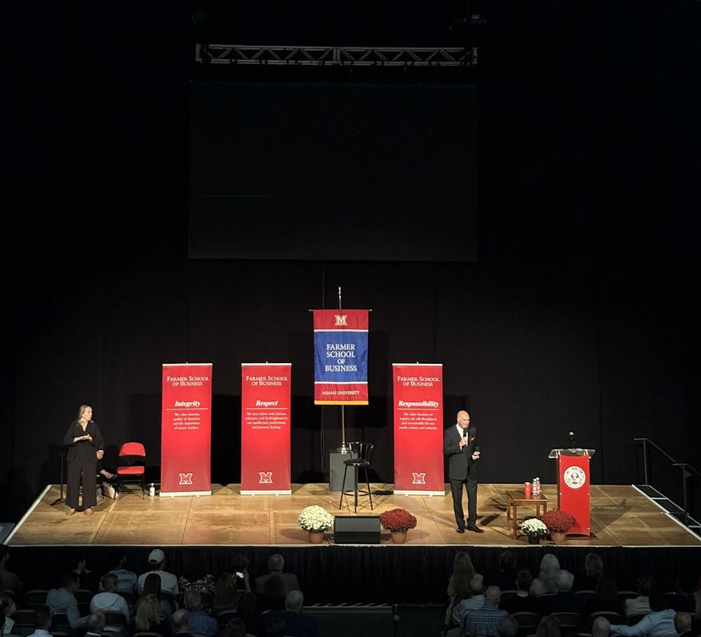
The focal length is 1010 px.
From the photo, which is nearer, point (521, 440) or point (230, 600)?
point (230, 600)

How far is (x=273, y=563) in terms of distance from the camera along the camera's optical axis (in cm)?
861

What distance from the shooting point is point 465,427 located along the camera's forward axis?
36.0 ft

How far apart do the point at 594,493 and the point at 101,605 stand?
297 inches

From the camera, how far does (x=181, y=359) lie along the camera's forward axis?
1352 cm

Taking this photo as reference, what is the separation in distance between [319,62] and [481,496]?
5.93 metres

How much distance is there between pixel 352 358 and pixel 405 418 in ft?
3.37

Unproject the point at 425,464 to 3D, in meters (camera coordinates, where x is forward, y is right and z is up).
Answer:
(12.73, 0.94, -1.84)

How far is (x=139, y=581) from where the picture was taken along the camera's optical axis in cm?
842

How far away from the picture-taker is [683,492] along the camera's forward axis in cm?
1178

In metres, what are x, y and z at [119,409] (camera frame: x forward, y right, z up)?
(13.44, -3.09, -1.22)

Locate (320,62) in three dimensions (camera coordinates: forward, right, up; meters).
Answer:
(12.85, -0.39, 3.28)

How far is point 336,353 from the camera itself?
1260cm

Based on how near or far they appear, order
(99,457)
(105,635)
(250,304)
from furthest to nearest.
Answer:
(250,304)
(99,457)
(105,635)

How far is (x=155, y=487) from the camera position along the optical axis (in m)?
13.0

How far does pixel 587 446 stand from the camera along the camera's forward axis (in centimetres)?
1373

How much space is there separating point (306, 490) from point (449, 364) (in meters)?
2.59

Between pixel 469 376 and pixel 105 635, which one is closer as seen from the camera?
pixel 105 635

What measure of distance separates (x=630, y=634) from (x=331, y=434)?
6.93 m

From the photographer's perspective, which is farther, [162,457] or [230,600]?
[162,457]

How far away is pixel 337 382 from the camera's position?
1262cm

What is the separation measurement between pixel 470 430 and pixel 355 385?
209cm

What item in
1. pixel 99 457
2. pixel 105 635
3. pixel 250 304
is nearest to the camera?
pixel 105 635
